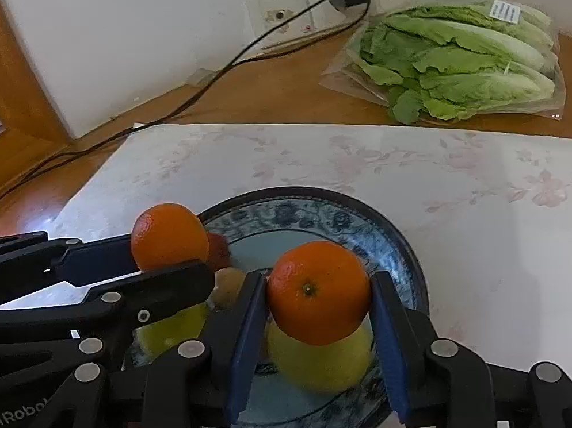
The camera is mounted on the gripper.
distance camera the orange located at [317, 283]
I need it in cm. about 10.7 centimeters
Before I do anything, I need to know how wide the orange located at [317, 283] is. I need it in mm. about 33 millimeters
